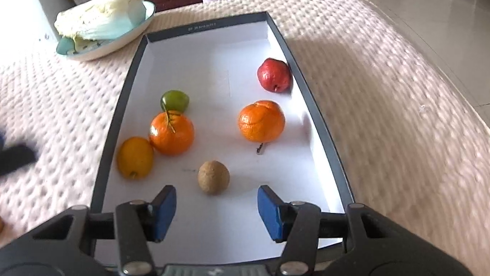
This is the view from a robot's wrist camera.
Which appears later when sweeping across the photo from right to left, the Chinese cabbage or the brown kiwi?
Answer: the Chinese cabbage
Seen from the camera, which direction should I sweep my arm to get from the Chinese cabbage over to the brown kiwi: left or right?
Answer: right
Making a collage where they overlap and the real depth order is kept, which of the Chinese cabbage or the yellow-orange fruit near (135, 157) goes in front?
Answer: the yellow-orange fruit
